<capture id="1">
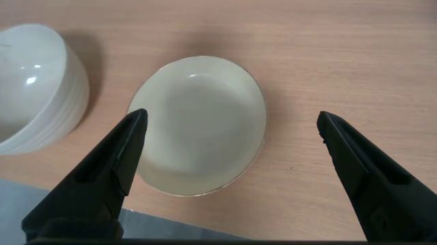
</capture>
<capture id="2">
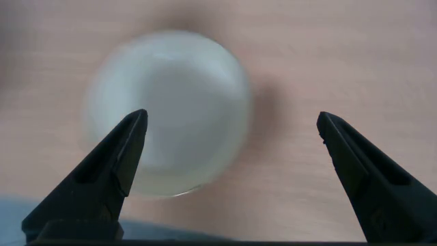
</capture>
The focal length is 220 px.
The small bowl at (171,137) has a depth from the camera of 0.219 m.
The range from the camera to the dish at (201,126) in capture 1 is 0.253 m.
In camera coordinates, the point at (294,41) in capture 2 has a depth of 0.224 m.
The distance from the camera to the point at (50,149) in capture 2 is 0.245 m.
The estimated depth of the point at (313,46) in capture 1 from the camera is 0.255 m.
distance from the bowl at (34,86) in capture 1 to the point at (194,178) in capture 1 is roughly 0.267 m
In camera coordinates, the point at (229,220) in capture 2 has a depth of 0.201 m.
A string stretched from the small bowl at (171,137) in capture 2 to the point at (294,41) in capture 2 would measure 0.156 m.
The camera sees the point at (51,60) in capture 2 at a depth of 0.269 m.
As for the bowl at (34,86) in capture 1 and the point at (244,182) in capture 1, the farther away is the bowl at (34,86) in capture 1.
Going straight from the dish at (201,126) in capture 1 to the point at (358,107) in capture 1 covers 0.165 m.
